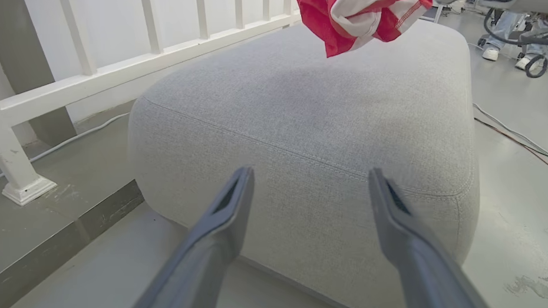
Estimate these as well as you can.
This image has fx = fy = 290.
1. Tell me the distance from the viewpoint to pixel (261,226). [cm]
Close to 39.4 cm.
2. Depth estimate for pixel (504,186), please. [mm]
Depth: 804 mm.
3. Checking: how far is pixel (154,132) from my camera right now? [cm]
Around 43.1 cm.
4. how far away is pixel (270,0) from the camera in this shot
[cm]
It's about 117.9 cm away.
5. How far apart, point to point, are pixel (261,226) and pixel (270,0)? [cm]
My estimate is 106.6 cm.
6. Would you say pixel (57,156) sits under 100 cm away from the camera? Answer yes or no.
Yes
